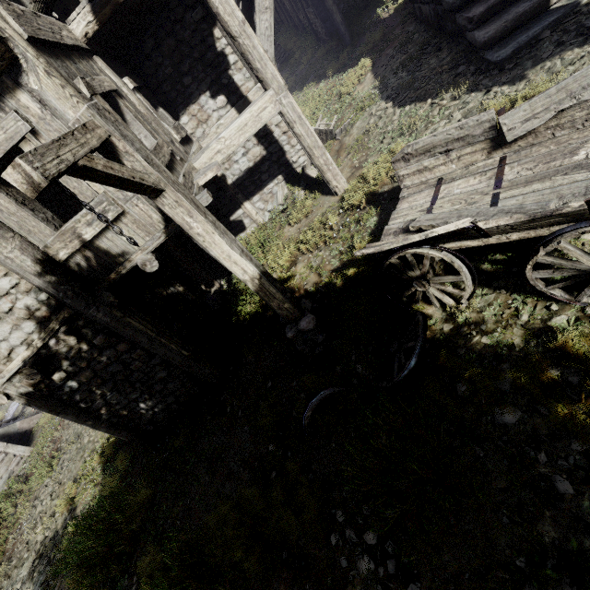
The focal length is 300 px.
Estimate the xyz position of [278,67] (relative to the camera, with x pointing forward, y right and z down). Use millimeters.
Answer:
(19141, -1047, -14744)

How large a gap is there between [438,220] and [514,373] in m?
2.00

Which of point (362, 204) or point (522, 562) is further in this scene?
point (362, 204)

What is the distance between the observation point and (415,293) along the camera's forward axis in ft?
15.1

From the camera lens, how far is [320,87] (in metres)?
12.6

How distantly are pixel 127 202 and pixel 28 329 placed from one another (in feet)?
9.73

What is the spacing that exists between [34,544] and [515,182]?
46.4 feet

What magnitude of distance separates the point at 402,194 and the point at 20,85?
5.33m

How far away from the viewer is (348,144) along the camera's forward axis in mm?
8391

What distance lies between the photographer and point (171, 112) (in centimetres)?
768

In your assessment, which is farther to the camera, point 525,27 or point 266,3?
point 266,3

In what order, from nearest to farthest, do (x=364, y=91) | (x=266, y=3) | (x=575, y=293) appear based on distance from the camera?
(x=575, y=293), (x=266, y=3), (x=364, y=91)

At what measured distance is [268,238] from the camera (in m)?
8.95

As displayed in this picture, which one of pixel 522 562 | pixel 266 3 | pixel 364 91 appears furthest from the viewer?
pixel 364 91

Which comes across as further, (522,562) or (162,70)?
(162,70)

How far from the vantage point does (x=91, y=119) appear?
271 centimetres

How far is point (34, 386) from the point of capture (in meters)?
5.75

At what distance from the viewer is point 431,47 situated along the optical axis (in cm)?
804

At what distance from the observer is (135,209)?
4.50m

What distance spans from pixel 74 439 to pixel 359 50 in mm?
17843

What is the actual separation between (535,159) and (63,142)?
4.87m

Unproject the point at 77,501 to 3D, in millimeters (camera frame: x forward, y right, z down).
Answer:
(8461, -6227, 5936)

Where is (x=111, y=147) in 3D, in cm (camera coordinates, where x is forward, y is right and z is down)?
(289, -180, -145)
